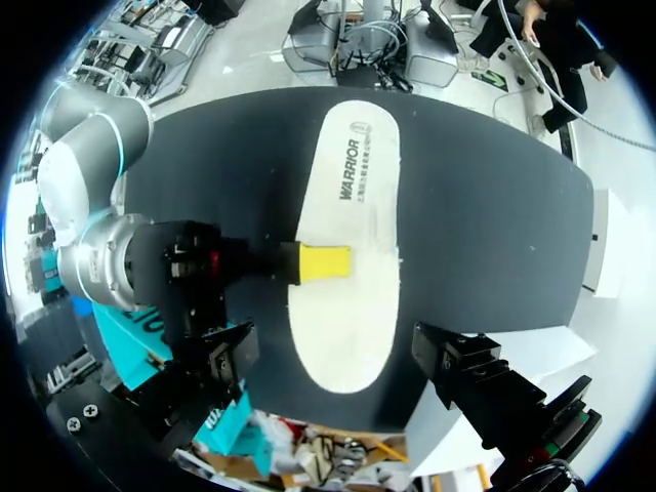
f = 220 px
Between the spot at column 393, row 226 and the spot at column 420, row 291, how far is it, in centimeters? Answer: Roughly 19.2 cm.
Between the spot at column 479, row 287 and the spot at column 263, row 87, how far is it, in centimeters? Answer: Roughly 134.7 cm.
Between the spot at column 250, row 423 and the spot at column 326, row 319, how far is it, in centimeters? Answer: Roughly 174.1 cm.
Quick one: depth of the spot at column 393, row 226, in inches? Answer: Roughly 6.1 in.
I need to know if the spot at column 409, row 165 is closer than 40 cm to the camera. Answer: Yes.
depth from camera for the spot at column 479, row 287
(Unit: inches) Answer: Roughly 11.4 in.
